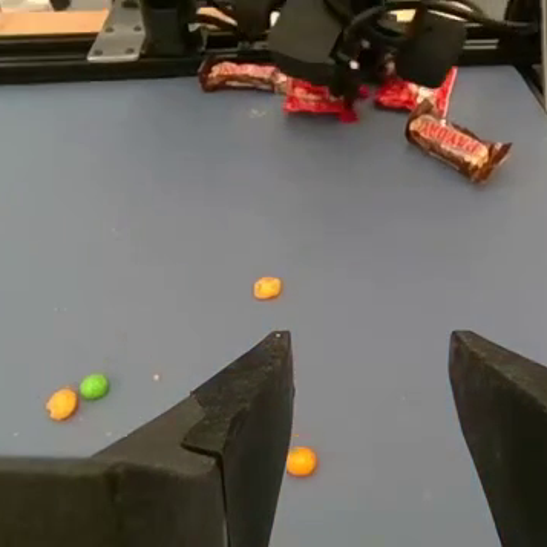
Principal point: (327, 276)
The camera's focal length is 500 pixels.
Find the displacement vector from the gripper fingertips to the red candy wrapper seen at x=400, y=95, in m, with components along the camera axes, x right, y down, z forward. (0.059, -0.190, 0.359)
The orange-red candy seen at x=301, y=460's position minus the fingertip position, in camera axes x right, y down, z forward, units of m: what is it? (-0.023, 0.074, 0.140)
